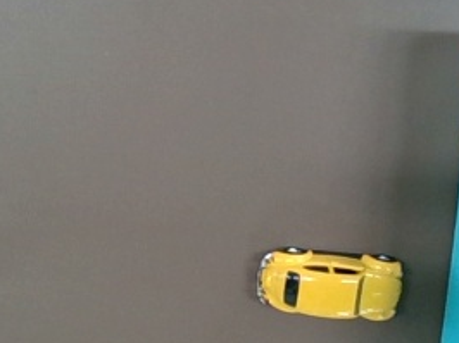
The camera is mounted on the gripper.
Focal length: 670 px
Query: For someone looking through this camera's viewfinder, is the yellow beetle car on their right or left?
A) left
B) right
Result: B) right
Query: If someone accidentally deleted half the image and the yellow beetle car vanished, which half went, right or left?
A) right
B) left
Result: A) right
